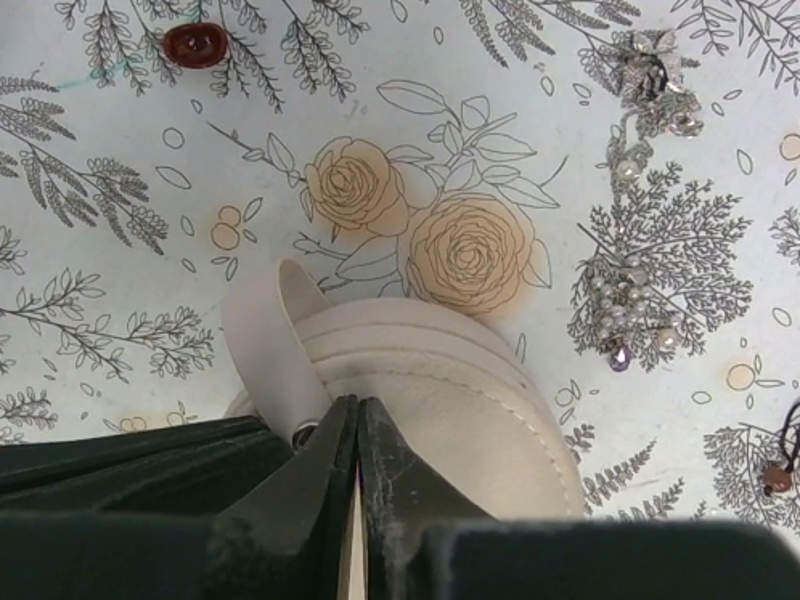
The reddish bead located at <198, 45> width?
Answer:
1.1cm.
